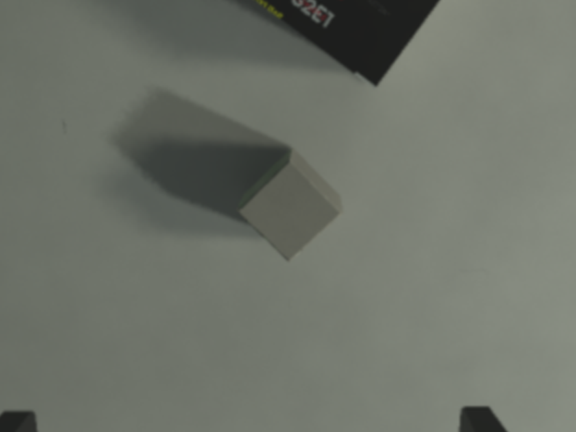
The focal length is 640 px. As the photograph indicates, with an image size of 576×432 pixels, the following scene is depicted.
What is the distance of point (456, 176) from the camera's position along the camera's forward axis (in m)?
0.218

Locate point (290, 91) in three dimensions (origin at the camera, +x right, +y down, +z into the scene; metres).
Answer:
(0.001, -0.041, 0.213)

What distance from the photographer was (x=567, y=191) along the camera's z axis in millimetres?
217

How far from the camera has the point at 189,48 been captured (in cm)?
21.1

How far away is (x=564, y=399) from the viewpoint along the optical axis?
23.8 cm

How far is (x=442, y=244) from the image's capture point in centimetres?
22.4

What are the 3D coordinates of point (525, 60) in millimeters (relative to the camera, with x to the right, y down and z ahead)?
(77, -51, 207)

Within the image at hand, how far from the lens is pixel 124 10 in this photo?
20.8cm

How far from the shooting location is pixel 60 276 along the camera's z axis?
233 millimetres

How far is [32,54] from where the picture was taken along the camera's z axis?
213mm
